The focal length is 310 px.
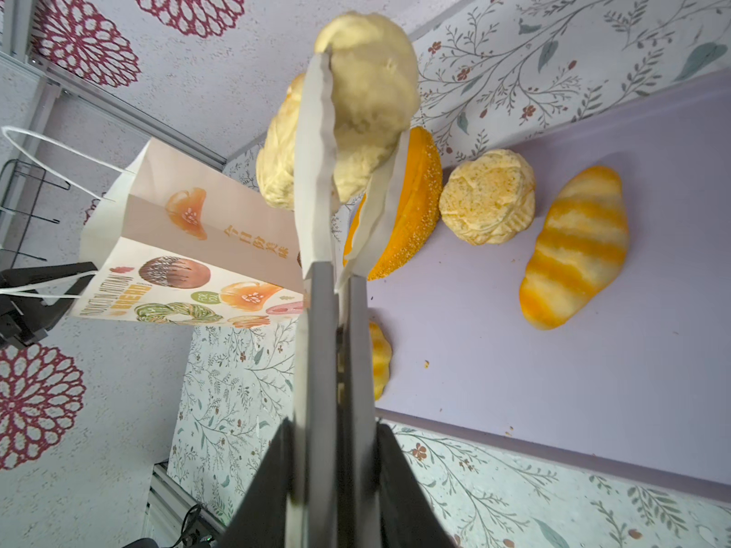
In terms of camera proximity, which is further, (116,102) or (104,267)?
(116,102)

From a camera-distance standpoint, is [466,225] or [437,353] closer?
[466,225]

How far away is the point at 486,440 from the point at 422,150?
26.5cm

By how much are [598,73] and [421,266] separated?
0.236 meters

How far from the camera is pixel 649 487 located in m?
0.230

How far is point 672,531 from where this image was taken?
224mm

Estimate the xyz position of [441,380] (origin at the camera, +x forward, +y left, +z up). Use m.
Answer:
(0.327, -0.075, -0.102)

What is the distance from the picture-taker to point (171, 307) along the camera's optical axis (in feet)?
1.230

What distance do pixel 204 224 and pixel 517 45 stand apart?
0.396 meters

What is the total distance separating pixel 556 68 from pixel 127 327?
2.820 ft

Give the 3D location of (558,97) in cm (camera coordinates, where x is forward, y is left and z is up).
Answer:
(32.3, -19.0, 16.5)

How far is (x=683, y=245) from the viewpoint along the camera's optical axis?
0.811 feet

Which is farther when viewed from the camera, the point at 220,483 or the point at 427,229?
the point at 220,483

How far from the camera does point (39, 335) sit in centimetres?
31.4

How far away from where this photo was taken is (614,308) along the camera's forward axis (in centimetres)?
26.1

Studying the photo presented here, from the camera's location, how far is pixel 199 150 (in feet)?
2.577

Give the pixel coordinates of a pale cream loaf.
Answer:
(367, 94)

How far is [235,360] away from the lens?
56.5 cm
